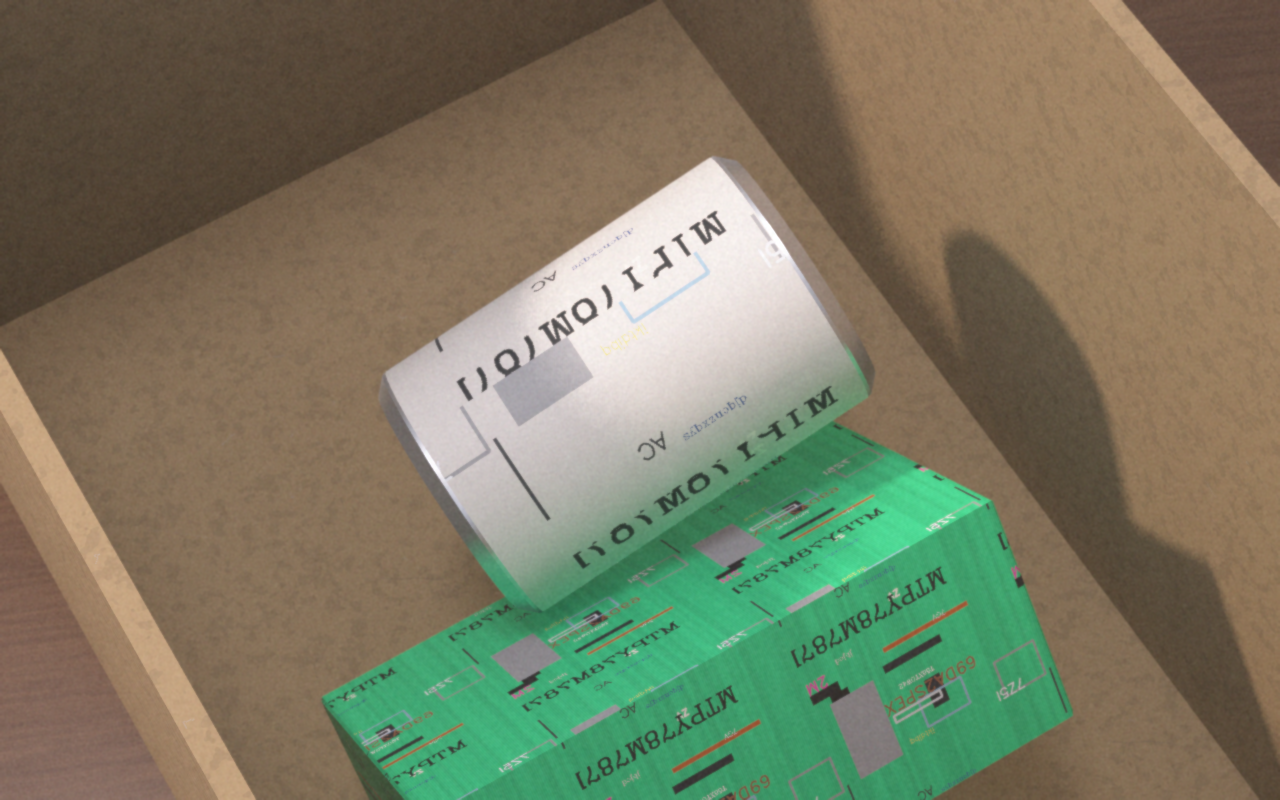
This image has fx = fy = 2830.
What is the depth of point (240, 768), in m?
0.78
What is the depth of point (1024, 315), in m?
0.76
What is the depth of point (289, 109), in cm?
84.3
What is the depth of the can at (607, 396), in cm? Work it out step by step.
Physical size ≈ 10.9 cm
Edge pixels: (441, 506), (812, 262)
Apparent size = √((812 − 441)² + (506 − 262)²) = 444 px
Distance = focal length × physical size ÷ apparent size = 2830 × 10.9 ÷ 444 = 69.5 cm
